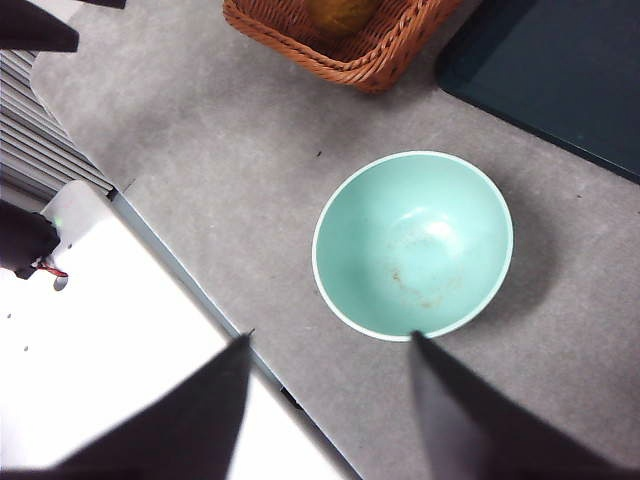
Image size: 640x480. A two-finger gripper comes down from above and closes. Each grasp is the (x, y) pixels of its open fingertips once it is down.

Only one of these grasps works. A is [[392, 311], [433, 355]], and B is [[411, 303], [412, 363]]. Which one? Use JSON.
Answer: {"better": "B", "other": "off_balance"}

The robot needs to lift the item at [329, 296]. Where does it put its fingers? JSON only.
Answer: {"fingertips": [[304, 298], [387, 253]]}

